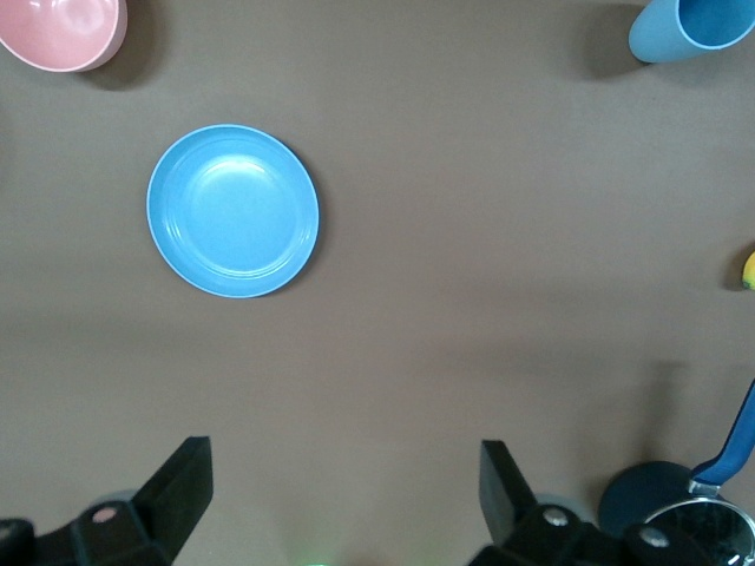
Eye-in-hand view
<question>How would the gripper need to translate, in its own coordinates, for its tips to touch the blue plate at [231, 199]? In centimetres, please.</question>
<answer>left by 16.0, up by 11.6 and forward by 38.9</answer>
